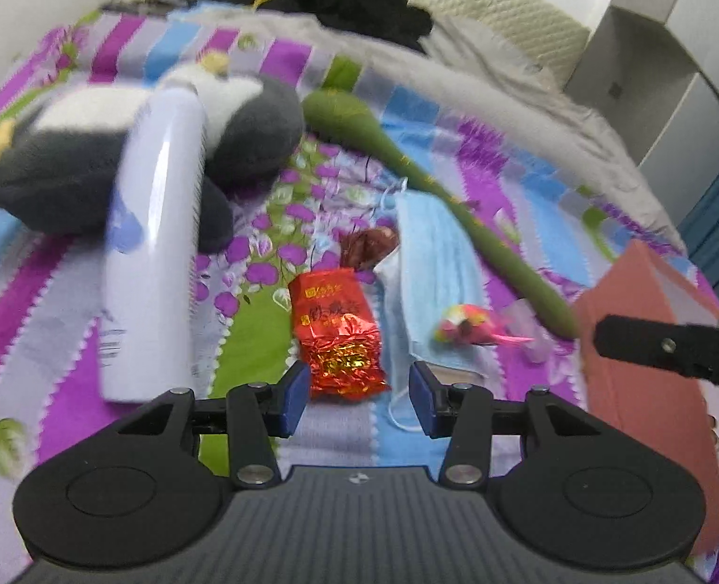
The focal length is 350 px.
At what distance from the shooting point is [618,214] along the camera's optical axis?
55.1cm

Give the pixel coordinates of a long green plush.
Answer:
[432,189]

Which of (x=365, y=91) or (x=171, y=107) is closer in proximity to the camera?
(x=171, y=107)

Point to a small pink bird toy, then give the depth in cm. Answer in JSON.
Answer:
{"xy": [470, 326], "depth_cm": 23.0}

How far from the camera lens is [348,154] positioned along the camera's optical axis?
40.2cm

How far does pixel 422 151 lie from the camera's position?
1.504 ft

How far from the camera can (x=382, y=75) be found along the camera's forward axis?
0.464 m

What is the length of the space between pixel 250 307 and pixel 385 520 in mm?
217

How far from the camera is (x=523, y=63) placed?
827 mm

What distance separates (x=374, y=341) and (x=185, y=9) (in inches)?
56.09

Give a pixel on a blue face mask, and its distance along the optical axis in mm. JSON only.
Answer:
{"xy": [437, 274], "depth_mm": 275}

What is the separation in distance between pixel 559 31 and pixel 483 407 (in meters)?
2.047

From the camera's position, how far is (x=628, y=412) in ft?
0.734

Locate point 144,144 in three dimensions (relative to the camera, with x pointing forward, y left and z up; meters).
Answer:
(0.176, 0.134, 0.091)

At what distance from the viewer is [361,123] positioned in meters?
0.406

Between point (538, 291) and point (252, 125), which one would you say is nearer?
point (252, 125)

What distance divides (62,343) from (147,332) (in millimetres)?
94

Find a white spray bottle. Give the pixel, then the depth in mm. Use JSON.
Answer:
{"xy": [149, 255], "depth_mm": 164}

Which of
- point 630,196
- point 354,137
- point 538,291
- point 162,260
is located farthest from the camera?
point 630,196

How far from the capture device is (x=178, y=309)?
0.562 ft

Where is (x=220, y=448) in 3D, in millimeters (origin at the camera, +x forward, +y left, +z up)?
(172, 77, -87)

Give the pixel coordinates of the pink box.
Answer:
(645, 369)

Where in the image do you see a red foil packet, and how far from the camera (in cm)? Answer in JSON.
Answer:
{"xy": [338, 340], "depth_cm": 22.9}
